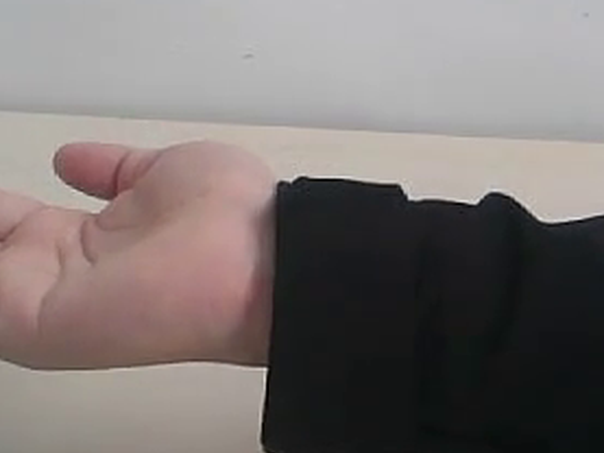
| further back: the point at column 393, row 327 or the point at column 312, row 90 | point at column 312, row 90 |
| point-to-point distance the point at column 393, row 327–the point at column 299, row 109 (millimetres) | 402 |
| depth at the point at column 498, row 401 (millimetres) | 283 |
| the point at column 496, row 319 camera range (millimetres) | 287 |
